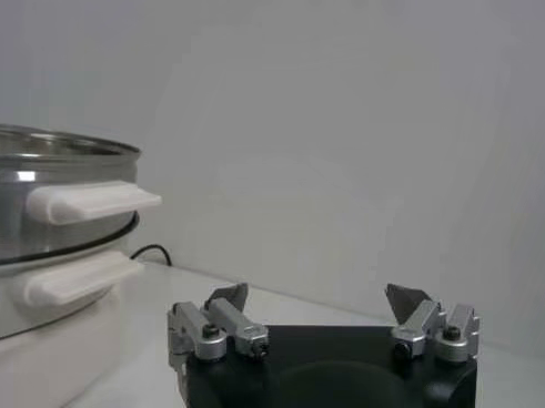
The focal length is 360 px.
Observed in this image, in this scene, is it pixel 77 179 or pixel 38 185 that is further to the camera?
pixel 77 179

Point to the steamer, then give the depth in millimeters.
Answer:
[20, 212], 253 millimeters

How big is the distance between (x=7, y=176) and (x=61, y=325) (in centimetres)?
12.9

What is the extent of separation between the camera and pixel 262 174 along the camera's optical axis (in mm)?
589

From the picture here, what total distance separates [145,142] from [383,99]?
16.19 inches

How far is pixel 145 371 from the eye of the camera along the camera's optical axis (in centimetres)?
38.7

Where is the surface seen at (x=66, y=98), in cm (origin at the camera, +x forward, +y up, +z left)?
(70.9, 19.8, 38.4)

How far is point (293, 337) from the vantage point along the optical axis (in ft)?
0.524

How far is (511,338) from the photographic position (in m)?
0.495

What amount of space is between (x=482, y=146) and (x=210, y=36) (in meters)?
0.444

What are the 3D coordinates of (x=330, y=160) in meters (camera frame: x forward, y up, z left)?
(0.547, 0.066, -0.088)

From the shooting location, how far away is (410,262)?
527 millimetres

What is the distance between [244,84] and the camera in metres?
0.580

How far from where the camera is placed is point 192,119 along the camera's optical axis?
620mm

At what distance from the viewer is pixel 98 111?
0.686 m

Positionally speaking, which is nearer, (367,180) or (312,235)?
(367,180)

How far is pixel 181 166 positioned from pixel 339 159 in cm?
27.4

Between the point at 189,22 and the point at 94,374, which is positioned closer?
the point at 94,374
